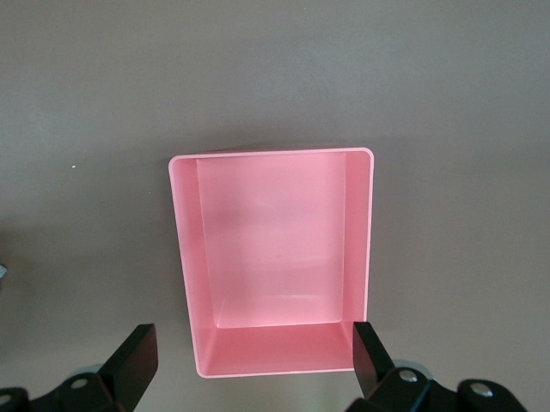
[request] Give me the range from the camera to pixel (270,62). Report lengths in centimetres.
[reply] about 44.6cm
[request] In terms of distance from the camera, does pixel (20,360) exceed pixel (188,36)?
[reply] yes
[request] Given pixel (260,151) and pixel (514,358), return the one closer to the camera.
[reply] pixel (260,151)
[request] distance from camera to pixel (155,53)? Report lengths in centimetres.
[reply] about 43.9cm
[request] Find the distance between pixel (304,181) and the camera. Report lengths in centimetres.
[reply] about 49.5cm
[request] How far apart are pixel (260,151) and pixel (155,53) in real space, point to point? Report lengths in centimetres.
[reply] about 19.2cm
